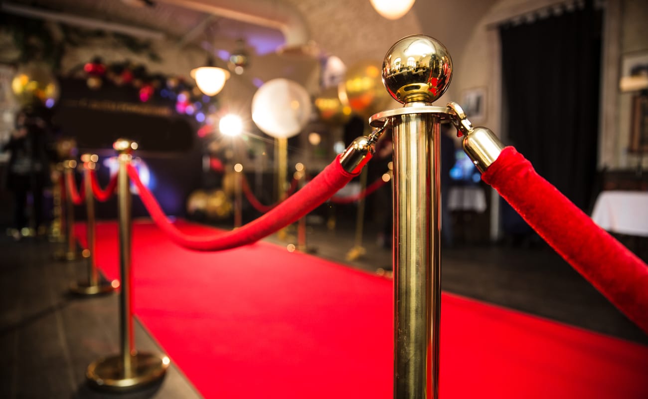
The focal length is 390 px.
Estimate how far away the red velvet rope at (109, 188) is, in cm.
256.2
